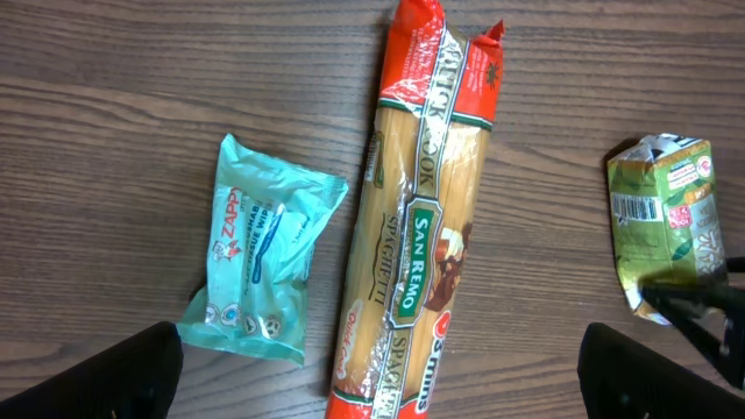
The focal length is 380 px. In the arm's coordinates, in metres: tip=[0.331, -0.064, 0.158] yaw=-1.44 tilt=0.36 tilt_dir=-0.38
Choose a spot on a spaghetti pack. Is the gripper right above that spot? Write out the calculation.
Spaghetti pack: pixel (425, 221)
Where the gripper would land: (329, 223)
Offset right in the image ≈ 0.054 m
Offset up in the image ≈ 0.009 m
Image right, in the arm's axes = (cos(yaw), sin(yaw)) = (cos(-1.44), sin(-1.44)) = (0.130, -0.991)
Image up, in the arm's axes = (-sin(yaw), cos(yaw)) = (0.991, 0.130)
Move = offset right × image right + offset up × image up = 0.054 × (0.130, -0.991) + 0.009 × (0.991, 0.130) = (0.016, -0.052) m
Target = tip + move = (0.331, -0.064) + (0.016, -0.052) = (0.347, -0.116) m
Length of the move = √(0.016² + (-0.052)²) = 0.054 m
Lined up (within 0.02 m)? 0.054 ≥ 0.02, so no
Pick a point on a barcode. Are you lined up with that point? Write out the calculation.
Barcode: pixel (634, 207)
Where the gripper would land: (329, 223)
Offset right in the image ≈ 0.220 m
Offset up in the image ≈ 0.012 m
Image right, in the arm's axes = (cos(yaw), sin(yaw)) = (cos(-1.44), sin(-1.44)) = (0.130, -0.991)
Image up, in the arm's axes = (-sin(yaw), cos(yaw)) = (0.991, 0.130)
Move = offset right × image right + offset up × image up = 0.220 × (0.130, -0.991) + 0.012 × (0.991, 0.130) = (0.040, -0.216) m
Target = tip + move = (0.331, -0.064) + (0.040, -0.216) = (0.371, -0.280) m
Length of the move = √(0.040² + (-0.216)²) = 0.220 m
Lined up (within 0.02 m)? 0.220 ≥ 0.02, so no
